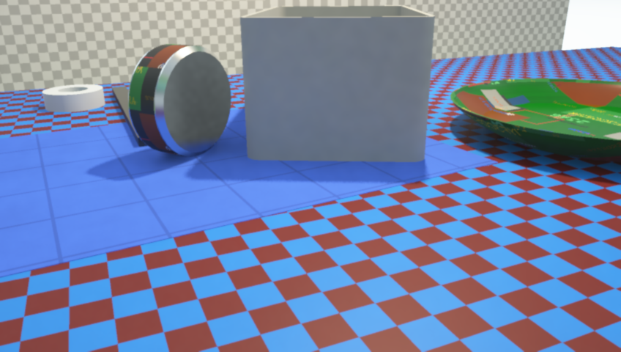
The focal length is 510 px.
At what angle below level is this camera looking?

20°.

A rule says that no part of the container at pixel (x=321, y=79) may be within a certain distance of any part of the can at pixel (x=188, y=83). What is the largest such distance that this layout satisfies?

0.02 m.

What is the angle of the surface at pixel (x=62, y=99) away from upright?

0°.

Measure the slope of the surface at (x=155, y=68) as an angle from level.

46°.

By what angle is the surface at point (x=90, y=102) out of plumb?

0°.

